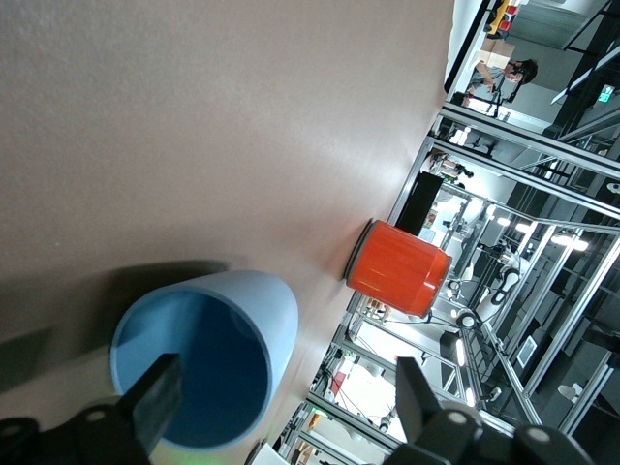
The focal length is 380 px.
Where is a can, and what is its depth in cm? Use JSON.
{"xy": [396, 266], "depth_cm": 83.3}
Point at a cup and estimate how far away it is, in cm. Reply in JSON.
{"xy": [208, 363], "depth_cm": 23.3}
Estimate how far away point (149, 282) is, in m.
0.183
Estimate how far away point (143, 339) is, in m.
0.194
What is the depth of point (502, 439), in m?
0.106
